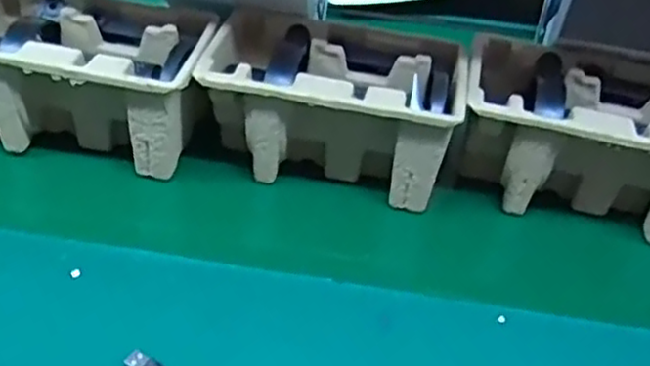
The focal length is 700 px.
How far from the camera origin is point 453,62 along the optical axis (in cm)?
64.2

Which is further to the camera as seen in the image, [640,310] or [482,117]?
[640,310]

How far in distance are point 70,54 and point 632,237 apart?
0.51 metres

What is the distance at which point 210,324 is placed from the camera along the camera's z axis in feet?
1.75

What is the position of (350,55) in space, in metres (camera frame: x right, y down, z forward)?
(0.024, -0.122, 0.671)

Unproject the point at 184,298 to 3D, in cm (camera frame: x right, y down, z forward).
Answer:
(-10.7, 8.8, 52.9)

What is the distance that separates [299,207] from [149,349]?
190mm

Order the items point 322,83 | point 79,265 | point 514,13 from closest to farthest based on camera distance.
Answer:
1. point 79,265
2. point 322,83
3. point 514,13

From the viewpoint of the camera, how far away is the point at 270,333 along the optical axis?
1.768ft

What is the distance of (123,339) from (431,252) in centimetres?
28.4

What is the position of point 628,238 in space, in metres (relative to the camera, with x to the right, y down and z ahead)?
(0.269, 0.050, 0.637)

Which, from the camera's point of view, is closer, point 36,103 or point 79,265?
point 79,265

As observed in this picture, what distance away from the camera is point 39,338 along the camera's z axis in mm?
508

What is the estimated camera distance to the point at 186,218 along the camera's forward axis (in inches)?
25.15

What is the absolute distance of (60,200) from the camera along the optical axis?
0.63m

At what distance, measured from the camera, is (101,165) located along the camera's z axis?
0.64 meters

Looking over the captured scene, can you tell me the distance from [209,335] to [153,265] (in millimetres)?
68

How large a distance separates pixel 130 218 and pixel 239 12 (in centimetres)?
22.5

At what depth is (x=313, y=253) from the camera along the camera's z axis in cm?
62.5

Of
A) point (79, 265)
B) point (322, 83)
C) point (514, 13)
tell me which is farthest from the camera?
point (514, 13)

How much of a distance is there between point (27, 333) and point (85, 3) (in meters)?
0.33

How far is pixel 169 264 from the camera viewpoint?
530 mm
